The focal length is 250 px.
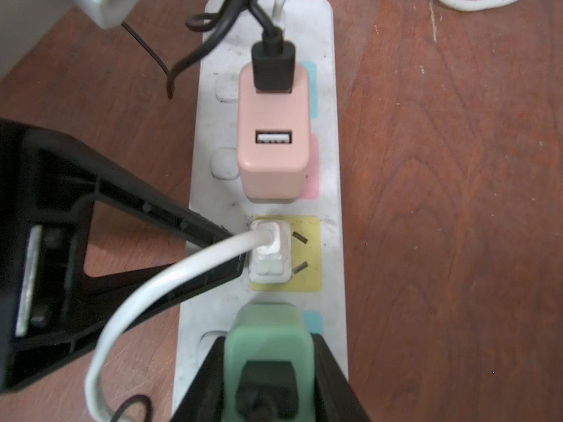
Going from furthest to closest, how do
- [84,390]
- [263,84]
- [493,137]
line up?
[493,137]
[84,390]
[263,84]

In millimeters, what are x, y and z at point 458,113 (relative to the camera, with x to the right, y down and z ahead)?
(119, -62, 175)

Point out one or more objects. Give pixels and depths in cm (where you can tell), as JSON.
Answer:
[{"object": "pink adapter", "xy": [274, 149], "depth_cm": 9.1}, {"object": "white plug", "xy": [270, 251]}, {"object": "yellow socket", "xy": [306, 255], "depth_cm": 12.4}, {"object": "green adapter", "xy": [270, 321]}, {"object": "black USB plug", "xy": [272, 67], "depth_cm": 8.5}]

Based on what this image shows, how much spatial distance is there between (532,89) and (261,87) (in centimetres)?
20.6

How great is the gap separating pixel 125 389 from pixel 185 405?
10.1 centimetres

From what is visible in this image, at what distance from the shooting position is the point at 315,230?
0.127 meters

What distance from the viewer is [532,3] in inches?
7.70

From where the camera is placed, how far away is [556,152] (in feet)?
0.562

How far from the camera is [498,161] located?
16.9 centimetres

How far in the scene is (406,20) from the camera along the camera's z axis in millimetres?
189

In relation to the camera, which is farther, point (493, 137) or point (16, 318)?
point (493, 137)

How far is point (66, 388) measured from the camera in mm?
133

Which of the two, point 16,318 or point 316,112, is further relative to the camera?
point 316,112

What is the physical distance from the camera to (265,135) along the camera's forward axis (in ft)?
0.305

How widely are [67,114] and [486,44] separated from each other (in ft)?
0.974

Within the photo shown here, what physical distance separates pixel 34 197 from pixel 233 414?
7.6 cm

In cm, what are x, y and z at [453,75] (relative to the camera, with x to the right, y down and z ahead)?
(12.0, -8.9, 18.1)

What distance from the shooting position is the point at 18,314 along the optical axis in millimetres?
64
